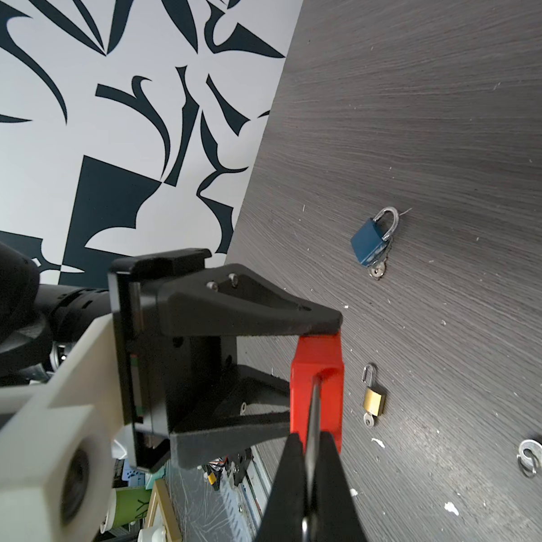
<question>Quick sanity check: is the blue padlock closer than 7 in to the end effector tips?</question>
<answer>no</answer>
